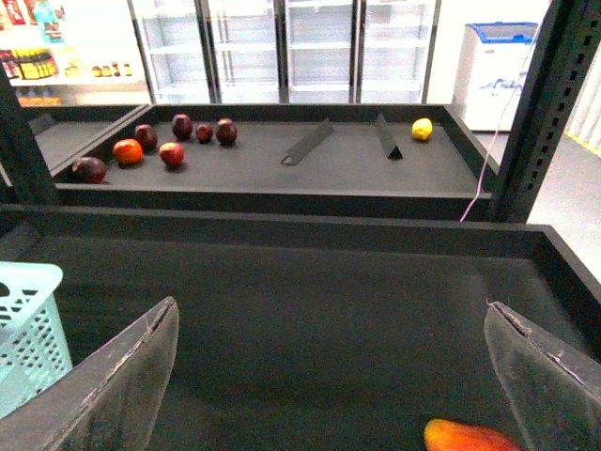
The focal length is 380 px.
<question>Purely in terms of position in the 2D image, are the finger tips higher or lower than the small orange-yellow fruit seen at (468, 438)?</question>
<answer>In the 2D image, the finger tips appear higher than the small orange-yellow fruit seen at (468, 438).</answer>
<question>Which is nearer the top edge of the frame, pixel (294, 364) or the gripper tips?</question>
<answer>The gripper tips are closer to the top edge than pixel (294, 364).</answer>
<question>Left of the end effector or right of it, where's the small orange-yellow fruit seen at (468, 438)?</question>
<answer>Relative to the end effector, the small orange-yellow fruit seen at (468, 438) falls on the right.</answer>
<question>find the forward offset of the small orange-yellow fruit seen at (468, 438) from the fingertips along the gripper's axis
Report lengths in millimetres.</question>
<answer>In the gripper's forward direction, the gap from the tips to the small orange-yellow fruit seen at (468, 438) measures 176 millimetres.</answer>
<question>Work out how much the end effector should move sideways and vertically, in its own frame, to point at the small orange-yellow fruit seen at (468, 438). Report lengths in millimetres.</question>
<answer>In the tool frame, pointing the fingers straight at the small orange-yellow fruit seen at (468, 438) calls for a shift of 187 millimetres to the right and 356 millimetres down.</answer>
